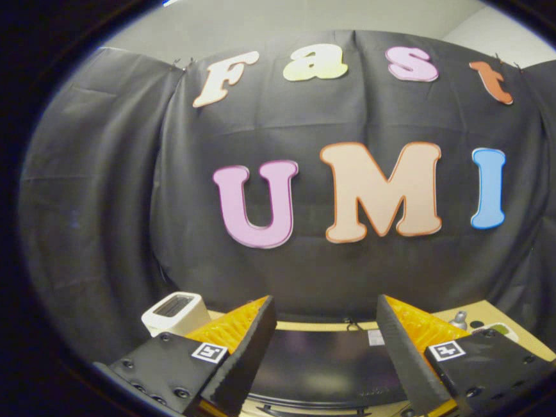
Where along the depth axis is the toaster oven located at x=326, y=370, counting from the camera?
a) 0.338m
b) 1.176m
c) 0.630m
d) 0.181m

a)

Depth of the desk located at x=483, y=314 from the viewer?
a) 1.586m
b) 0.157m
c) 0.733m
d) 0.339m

d)

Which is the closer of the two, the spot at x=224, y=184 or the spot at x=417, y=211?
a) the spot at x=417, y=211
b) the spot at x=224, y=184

a)

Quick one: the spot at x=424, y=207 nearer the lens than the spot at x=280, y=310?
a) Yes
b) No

a)

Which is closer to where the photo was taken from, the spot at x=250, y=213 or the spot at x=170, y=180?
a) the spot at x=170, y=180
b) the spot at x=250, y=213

b)

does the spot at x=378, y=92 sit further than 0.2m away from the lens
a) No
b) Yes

b)

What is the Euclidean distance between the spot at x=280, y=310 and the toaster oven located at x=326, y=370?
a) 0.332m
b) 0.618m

a)

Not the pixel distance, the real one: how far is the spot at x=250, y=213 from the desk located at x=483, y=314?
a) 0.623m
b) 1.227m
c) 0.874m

c)

